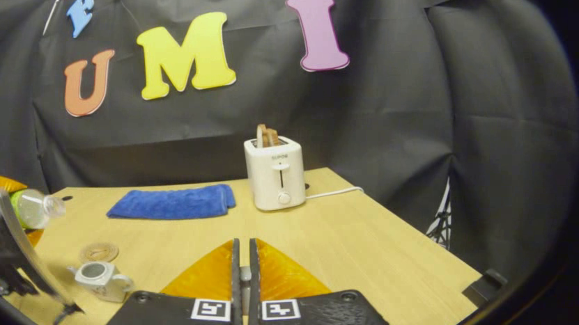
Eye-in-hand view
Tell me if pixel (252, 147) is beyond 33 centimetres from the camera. yes
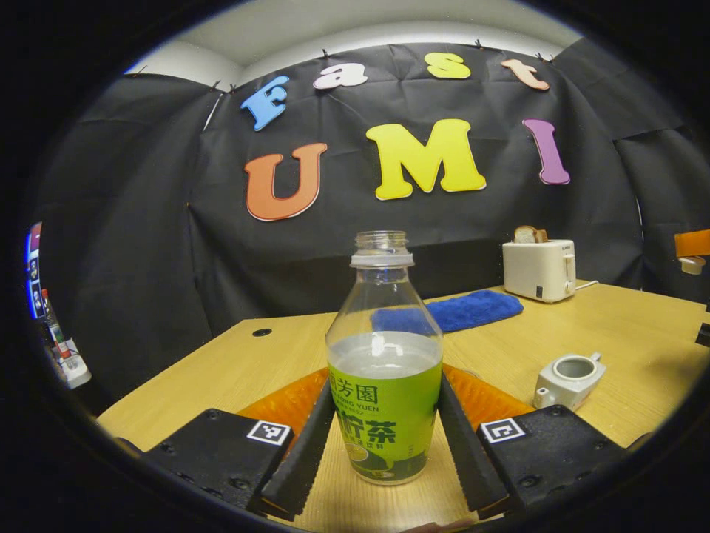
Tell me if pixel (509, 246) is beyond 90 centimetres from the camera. no
